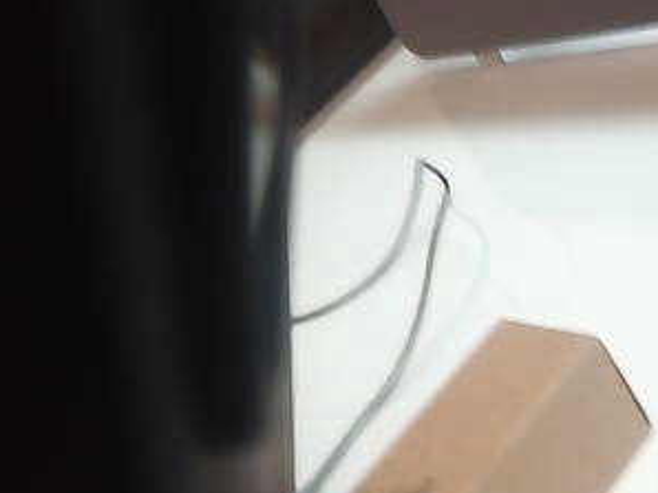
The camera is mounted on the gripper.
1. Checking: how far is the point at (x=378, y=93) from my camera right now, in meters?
about 1.147 m
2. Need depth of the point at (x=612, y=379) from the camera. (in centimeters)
about 48.7 cm
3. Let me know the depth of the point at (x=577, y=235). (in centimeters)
about 68.8 cm
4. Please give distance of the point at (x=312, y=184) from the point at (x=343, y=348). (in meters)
about 0.325 m
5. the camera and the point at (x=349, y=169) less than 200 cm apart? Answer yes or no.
yes
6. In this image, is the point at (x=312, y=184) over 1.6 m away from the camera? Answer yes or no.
no
